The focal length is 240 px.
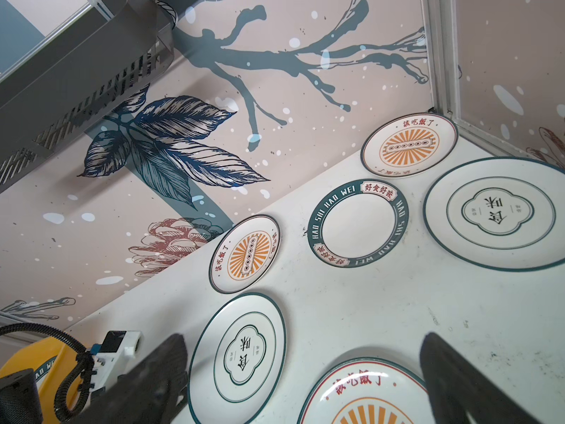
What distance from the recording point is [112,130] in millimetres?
479

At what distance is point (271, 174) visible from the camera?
575mm

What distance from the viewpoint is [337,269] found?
39.0 cm

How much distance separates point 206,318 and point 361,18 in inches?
23.56

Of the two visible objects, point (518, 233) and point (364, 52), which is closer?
point (518, 233)

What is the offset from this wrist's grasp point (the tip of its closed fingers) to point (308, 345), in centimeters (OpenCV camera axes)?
(3.1, 13.0, 24.8)

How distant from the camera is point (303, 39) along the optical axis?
423 mm

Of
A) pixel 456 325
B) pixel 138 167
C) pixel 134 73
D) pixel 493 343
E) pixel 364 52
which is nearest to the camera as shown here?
pixel 493 343

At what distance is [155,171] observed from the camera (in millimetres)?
535

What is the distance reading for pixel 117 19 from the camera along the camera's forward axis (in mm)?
254

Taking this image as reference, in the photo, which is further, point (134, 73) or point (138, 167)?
point (138, 167)

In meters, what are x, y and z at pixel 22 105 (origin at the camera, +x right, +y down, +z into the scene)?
(-0.280, -0.108, 0.285)

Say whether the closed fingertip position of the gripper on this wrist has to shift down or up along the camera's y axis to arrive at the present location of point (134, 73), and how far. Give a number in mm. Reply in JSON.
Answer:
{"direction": "up", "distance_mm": 199}

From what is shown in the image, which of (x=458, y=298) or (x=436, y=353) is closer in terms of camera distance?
(x=436, y=353)

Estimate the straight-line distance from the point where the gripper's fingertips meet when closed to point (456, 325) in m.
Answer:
0.269

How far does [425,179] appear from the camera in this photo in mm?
399

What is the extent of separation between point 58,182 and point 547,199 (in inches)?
32.53

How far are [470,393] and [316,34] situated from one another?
1.638ft

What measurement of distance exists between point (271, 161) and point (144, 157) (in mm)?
261

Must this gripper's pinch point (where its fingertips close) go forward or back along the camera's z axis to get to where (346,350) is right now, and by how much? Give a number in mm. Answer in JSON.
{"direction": "forward", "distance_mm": 217}

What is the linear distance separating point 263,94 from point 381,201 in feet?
0.982

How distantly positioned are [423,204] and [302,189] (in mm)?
269

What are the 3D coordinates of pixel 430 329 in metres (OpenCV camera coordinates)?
(0.181, 0.133, 0.274)

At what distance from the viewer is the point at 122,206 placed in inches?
22.51

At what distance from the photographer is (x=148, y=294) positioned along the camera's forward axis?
0.637m

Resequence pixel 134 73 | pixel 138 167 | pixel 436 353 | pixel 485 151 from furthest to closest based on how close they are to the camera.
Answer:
1. pixel 138 167
2. pixel 485 151
3. pixel 134 73
4. pixel 436 353

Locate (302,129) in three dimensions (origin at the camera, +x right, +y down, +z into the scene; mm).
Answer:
(48, -172, 522)
